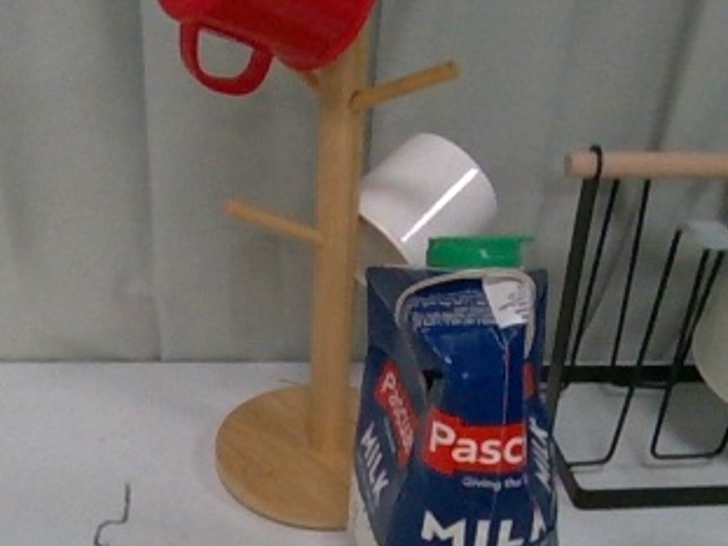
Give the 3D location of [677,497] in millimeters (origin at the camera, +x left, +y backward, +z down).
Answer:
(-170, -515, 123)

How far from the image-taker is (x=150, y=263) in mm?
564

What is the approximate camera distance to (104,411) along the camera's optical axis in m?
0.569

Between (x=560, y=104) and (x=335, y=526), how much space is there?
267 millimetres

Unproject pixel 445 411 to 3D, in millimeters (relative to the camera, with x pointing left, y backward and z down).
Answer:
(-23, -268, 40)

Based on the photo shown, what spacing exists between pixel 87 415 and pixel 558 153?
1.059 feet

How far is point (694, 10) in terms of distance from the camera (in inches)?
20.87

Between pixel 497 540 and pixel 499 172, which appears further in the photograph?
pixel 499 172

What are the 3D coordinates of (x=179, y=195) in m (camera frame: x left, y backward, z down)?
(0.106, -0.535, -0.044)

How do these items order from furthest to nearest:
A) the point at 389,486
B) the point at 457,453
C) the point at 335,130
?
1. the point at 335,130
2. the point at 389,486
3. the point at 457,453

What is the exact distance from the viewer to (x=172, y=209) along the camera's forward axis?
0.539m

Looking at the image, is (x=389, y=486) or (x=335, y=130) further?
(x=335, y=130)

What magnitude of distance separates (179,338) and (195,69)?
24.7cm

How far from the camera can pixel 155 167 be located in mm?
523

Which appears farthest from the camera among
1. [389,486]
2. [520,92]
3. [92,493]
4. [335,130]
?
[520,92]

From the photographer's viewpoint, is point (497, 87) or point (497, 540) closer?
point (497, 540)

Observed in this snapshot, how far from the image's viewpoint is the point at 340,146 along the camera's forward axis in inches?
17.34

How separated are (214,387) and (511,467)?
355 mm

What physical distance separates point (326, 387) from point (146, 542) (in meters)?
0.125

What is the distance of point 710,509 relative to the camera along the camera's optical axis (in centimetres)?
51.6

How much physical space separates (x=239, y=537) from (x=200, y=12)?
0.846 ft

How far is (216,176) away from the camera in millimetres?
533

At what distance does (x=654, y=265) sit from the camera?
1.924ft
